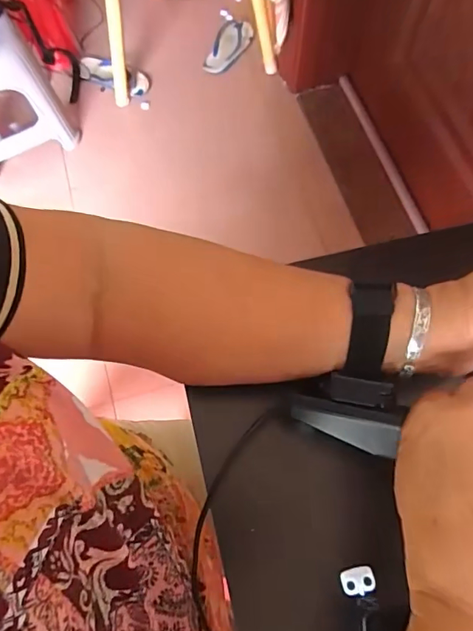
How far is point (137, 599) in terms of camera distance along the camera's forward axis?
0.26 metres

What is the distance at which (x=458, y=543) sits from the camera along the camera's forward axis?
0.662 ft

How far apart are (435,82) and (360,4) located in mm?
411

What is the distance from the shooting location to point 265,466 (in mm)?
310

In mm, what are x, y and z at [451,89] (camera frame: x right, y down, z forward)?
(461, -484, 1004)

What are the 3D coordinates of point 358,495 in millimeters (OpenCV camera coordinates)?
(77, 114, 296)

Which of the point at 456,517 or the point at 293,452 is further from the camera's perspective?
the point at 293,452

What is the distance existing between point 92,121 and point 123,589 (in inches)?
55.40

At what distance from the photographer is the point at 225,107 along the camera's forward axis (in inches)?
58.57

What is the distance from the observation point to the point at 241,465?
12.18 inches

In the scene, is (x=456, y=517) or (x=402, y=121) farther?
(x=402, y=121)

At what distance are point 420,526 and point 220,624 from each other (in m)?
0.24

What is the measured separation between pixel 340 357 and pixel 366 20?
53.83 inches

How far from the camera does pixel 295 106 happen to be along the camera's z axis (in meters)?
1.48

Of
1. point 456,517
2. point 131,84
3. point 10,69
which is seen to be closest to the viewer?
point 456,517

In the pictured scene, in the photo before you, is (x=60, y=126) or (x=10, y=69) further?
(x=60, y=126)

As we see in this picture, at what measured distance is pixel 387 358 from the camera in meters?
0.28

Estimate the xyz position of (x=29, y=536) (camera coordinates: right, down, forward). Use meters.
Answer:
(-0.091, 0.097, 0.206)

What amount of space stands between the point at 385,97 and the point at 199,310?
1.15 meters

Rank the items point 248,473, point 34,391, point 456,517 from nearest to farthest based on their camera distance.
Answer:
point 456,517 < point 34,391 < point 248,473

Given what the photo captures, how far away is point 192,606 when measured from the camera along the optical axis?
1.040ft

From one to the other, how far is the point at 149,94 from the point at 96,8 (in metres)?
0.35

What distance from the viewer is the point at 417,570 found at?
21.2cm
